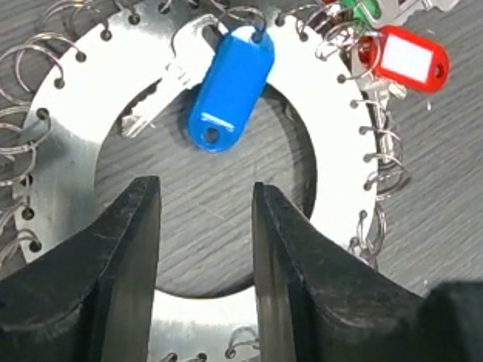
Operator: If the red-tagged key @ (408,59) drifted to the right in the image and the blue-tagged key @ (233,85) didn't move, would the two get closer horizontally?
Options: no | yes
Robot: no
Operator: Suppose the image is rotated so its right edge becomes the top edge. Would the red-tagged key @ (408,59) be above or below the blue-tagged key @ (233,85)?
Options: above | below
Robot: above
